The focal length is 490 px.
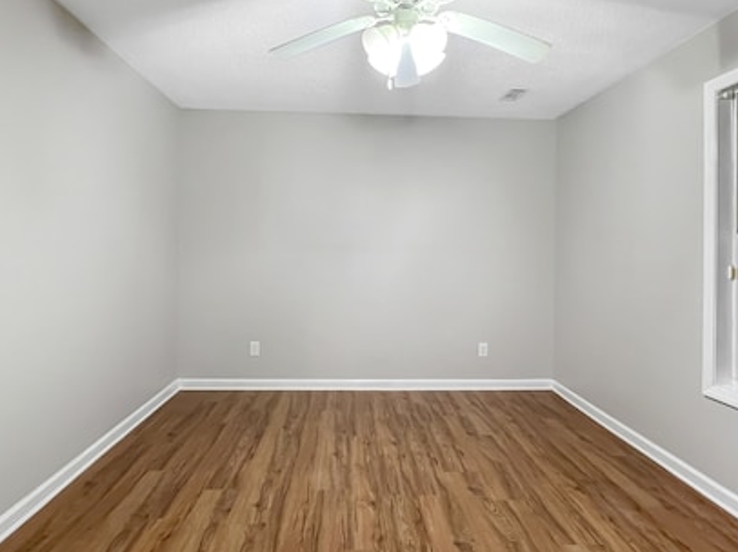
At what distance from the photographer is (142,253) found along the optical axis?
3.51m

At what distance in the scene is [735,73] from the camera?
234cm

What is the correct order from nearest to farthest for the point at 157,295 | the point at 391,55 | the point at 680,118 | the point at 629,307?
1. the point at 391,55
2. the point at 680,118
3. the point at 629,307
4. the point at 157,295

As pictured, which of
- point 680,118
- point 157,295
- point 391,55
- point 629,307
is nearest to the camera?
point 391,55

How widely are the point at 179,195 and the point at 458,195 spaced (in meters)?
2.41

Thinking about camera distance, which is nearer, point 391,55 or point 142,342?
point 391,55

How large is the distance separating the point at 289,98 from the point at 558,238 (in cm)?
257

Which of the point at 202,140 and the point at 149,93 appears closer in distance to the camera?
the point at 149,93

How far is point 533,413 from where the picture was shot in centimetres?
373

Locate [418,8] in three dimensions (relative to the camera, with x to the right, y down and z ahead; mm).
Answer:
(199, -1061, 1963)

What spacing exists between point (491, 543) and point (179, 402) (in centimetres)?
279

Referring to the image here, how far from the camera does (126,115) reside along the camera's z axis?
10.5 feet

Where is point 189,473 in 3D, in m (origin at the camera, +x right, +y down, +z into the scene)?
(-0.97, 1.07, 2.65)

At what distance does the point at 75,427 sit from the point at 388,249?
2.64 meters

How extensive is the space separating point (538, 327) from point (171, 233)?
328 cm

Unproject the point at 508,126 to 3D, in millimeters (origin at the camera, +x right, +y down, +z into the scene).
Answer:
(1239, -1332, 4386)

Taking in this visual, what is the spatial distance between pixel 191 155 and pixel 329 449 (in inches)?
108

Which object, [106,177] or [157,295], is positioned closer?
[106,177]

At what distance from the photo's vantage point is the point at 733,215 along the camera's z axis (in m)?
2.47

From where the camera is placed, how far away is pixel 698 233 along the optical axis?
258 centimetres

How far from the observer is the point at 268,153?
167 inches

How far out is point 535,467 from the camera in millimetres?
2751

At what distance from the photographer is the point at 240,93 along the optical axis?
374 centimetres
